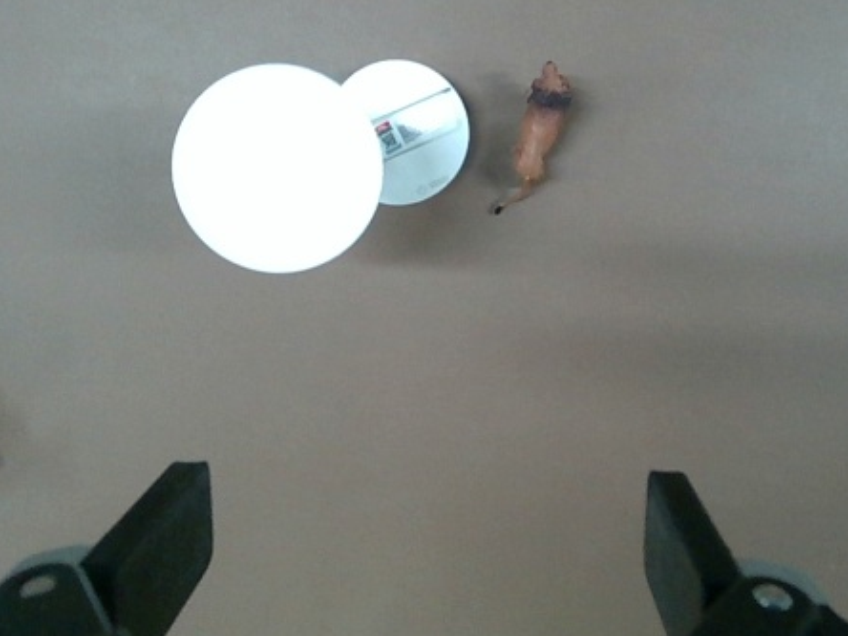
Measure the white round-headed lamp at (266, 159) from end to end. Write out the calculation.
Actual size ≈ 11.8 cm
Edges: (201, 94), (351, 244)
Size in the image = √((351 − 201)² + (244 − 94)²) = 212 px
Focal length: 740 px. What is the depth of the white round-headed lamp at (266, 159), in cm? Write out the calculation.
Distance = focal length × actual size / size in the image = 740 × 11.8 / 212 = 41.2 cm
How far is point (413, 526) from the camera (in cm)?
67.7
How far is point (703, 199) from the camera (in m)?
0.643
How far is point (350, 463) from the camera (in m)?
0.671
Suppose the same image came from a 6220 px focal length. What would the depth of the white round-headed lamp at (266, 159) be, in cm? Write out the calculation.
Distance = focal length × actual size / size in the image = 6220 × 11.8 / 212 = 346.2 cm
